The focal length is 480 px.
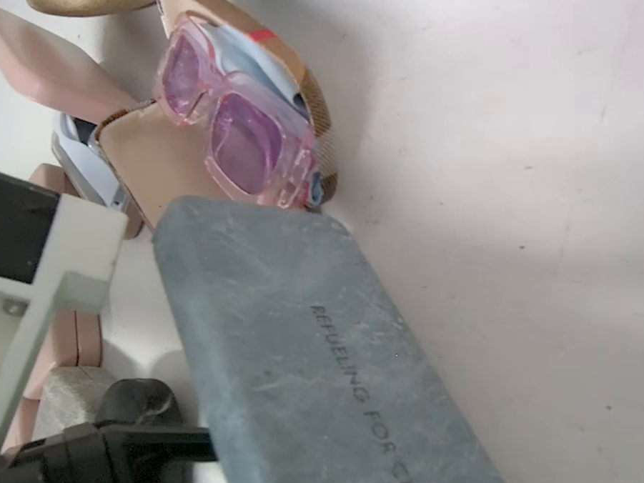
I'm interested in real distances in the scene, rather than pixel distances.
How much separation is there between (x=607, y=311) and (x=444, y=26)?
11.9 centimetres

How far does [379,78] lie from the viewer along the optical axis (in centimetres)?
21.3

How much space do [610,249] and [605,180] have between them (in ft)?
0.067

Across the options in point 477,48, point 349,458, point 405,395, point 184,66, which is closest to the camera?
point 349,458

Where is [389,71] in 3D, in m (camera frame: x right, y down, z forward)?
(0.029, -0.065, 0.210)

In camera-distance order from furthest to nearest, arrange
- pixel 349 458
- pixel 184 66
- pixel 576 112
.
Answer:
pixel 184 66 > pixel 576 112 > pixel 349 458

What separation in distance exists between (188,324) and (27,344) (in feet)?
0.198

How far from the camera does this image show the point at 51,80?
0.292 m

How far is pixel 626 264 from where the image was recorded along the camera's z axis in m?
0.136

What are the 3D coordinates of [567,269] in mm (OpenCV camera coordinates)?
(79, 9, 147)

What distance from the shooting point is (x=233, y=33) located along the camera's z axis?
0.720 feet

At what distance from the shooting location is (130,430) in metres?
0.153

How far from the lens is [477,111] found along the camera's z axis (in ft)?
0.583

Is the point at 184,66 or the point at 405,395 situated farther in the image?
the point at 184,66

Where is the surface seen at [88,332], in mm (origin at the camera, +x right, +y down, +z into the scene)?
(-159, 61, 343)

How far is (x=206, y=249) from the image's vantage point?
14.7 cm

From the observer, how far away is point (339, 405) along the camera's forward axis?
4.83 inches

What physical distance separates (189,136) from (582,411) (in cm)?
21.0

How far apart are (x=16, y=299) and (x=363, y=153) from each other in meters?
0.135

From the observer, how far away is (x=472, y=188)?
0.173 meters

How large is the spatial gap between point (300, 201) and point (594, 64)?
117 millimetres

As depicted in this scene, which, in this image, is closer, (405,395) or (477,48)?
(405,395)
